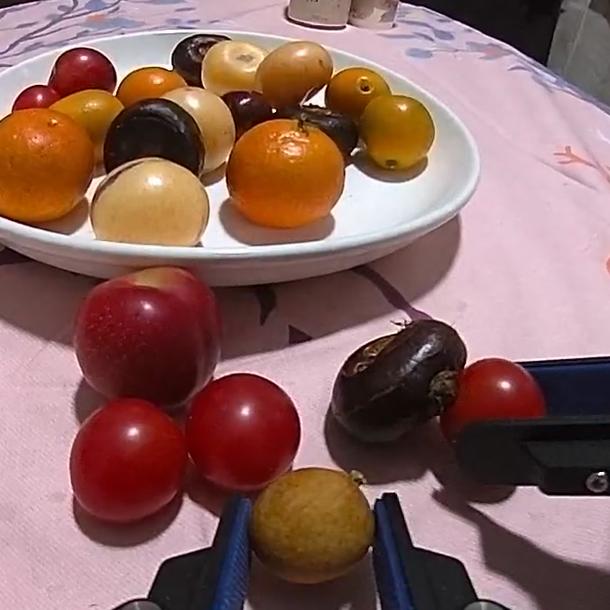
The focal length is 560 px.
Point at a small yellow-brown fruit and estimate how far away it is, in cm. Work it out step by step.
Location: (311, 523)
Endpoints: (250, 526), (373, 526)
Size in the image = 373 - 250 = 123 px
Real size: about 2.6 cm
Distance = focal length * real size / size in the image = 560 * 2.6 / 123 = 11.8 cm
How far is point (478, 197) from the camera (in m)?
0.276
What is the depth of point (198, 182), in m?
0.180
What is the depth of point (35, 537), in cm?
12.3
